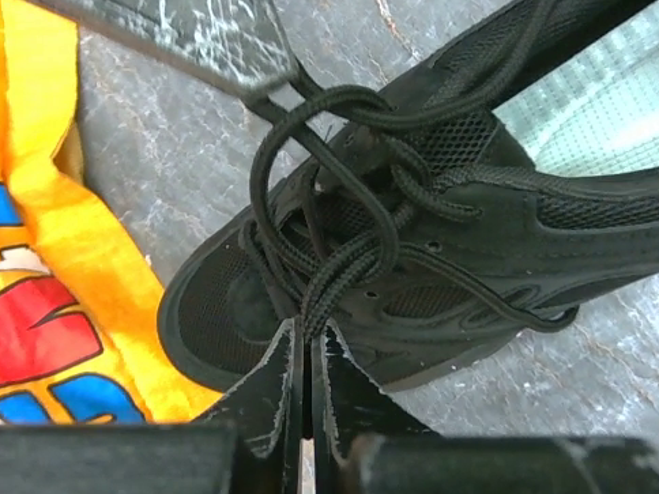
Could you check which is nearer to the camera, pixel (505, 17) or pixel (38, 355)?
The closer one is pixel (505, 17).
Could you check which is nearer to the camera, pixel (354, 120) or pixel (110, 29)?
The closer one is pixel (110, 29).
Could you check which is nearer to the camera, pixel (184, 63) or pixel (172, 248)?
The closer one is pixel (184, 63).
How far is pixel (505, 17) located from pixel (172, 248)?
The distance is about 0.223 meters.
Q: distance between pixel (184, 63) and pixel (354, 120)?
It's about 0.040 meters.
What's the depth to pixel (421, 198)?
0.128 meters, roughly.
